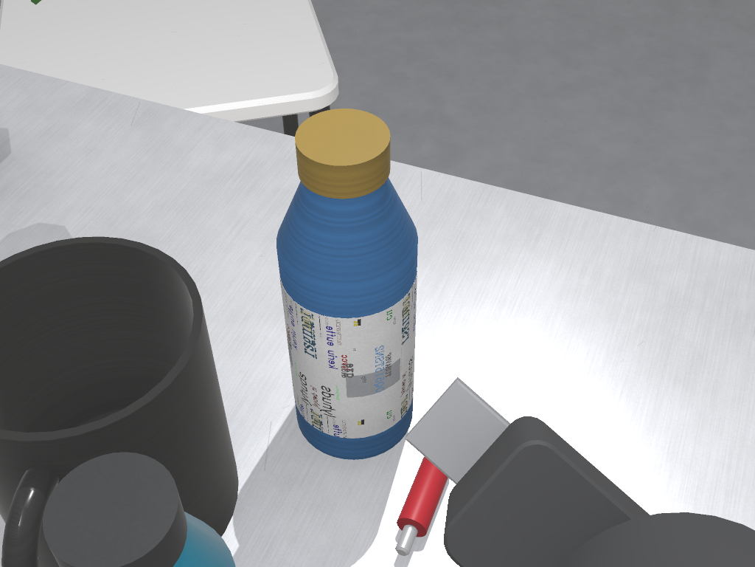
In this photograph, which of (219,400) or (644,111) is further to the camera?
(644,111)

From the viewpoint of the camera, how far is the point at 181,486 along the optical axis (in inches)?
12.07

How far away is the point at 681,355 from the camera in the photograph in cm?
40.9

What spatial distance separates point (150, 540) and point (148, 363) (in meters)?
0.172

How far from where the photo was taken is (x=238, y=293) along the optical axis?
439 mm

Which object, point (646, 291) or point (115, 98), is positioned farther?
point (115, 98)

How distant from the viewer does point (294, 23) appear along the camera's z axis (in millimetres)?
1272

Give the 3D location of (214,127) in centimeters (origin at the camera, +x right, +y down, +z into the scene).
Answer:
(-9.5, -9.1, 53.3)

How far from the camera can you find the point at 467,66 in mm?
2034

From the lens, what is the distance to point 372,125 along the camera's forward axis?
0.956 ft

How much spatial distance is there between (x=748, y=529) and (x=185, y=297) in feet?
0.674

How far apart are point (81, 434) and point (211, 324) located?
0.164 meters

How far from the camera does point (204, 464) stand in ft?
1.033

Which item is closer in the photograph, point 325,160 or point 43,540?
point 325,160

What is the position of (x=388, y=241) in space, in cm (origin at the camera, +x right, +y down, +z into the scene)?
(0.4, -1.4, 30.1)

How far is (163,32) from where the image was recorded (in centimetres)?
125.8

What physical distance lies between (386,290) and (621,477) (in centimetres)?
13.3
